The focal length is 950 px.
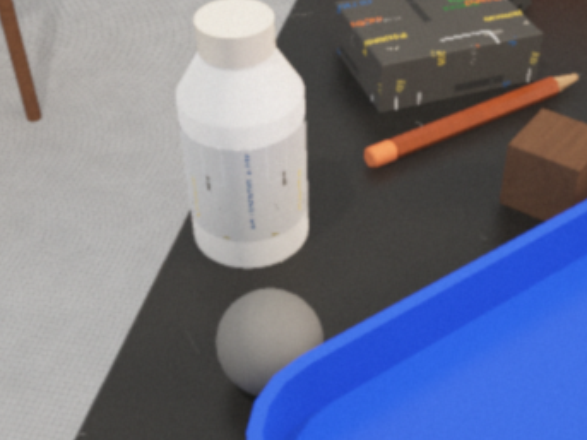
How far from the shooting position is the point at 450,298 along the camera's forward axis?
0.36 meters

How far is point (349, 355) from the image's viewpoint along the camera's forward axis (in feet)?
1.12

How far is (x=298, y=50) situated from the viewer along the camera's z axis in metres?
0.55

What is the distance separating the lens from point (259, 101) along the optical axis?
0.37m

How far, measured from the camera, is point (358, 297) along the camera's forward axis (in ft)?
1.31

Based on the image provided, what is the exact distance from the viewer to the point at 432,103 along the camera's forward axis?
0.51 meters

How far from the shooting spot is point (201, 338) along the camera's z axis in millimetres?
383
